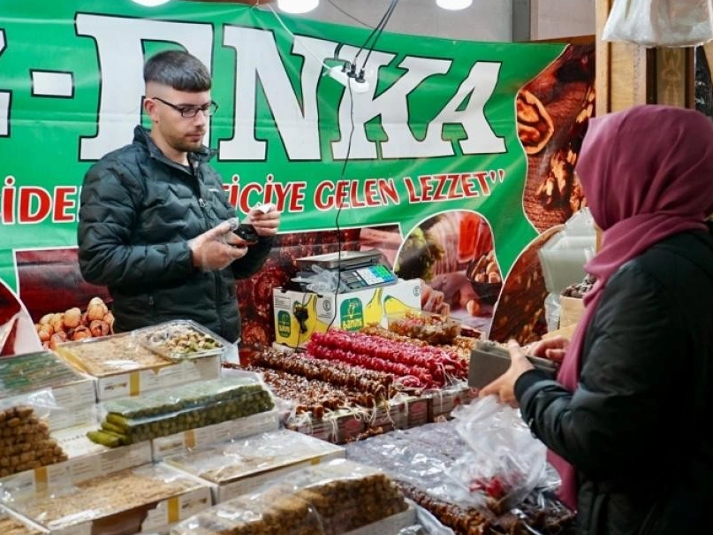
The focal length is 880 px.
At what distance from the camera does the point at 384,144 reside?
4.98 m

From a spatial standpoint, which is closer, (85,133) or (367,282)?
(85,133)

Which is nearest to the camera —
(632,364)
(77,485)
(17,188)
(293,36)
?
(632,364)

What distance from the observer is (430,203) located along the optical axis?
522cm

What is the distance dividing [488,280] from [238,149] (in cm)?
201

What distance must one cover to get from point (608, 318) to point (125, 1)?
3.04 metres

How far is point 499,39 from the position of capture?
7107 millimetres

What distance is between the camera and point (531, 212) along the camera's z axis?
5756 millimetres

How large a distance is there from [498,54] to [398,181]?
3.57ft

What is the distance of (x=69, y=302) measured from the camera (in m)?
3.87

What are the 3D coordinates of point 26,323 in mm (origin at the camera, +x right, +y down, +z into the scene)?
(-1422, 239, 3738)

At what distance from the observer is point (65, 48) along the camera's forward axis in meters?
3.73

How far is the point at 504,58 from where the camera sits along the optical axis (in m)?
5.44

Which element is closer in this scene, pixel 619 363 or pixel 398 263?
pixel 619 363

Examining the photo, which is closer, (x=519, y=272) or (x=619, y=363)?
(x=619, y=363)

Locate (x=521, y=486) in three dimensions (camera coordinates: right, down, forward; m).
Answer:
(0.38, 0.51, 2.06)

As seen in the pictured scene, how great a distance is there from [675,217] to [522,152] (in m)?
4.18

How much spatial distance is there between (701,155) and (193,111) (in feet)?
6.47

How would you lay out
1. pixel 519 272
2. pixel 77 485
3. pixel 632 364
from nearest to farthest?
1. pixel 632 364
2. pixel 77 485
3. pixel 519 272

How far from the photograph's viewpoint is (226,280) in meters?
3.24

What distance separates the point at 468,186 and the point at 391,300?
114 centimetres

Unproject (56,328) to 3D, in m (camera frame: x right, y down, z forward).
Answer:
(-1.32, 0.27, 3.82)

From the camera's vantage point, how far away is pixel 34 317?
3763 mm
